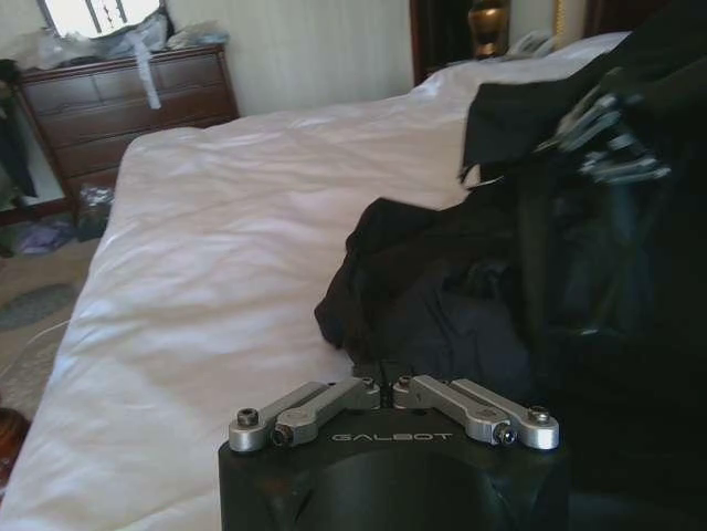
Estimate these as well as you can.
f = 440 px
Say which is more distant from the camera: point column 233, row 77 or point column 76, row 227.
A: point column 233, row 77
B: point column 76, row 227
A
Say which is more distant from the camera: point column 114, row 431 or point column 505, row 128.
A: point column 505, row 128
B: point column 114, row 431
A
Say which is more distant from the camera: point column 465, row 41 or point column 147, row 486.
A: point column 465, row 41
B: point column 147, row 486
A
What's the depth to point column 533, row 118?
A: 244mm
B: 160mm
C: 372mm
C
